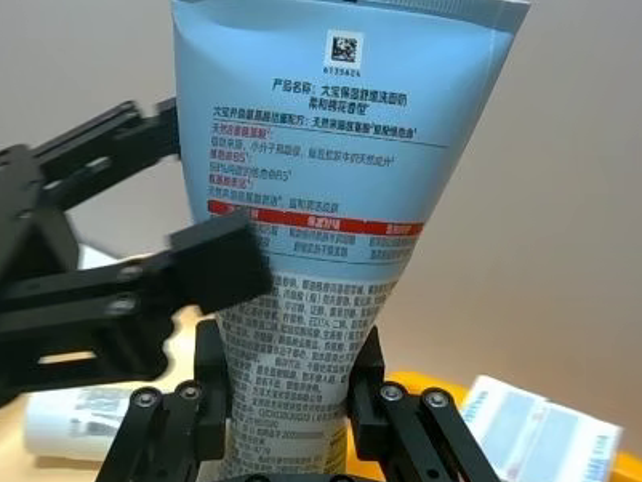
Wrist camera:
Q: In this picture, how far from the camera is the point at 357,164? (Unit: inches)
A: 5.1 inches
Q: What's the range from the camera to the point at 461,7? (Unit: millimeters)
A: 115 millimeters
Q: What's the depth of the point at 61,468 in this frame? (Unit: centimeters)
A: 43.5 centimeters
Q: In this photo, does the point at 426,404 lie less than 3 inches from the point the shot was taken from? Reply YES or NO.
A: NO
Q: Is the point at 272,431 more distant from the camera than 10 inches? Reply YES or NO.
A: NO
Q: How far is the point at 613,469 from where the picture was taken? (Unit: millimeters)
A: 352 millimeters
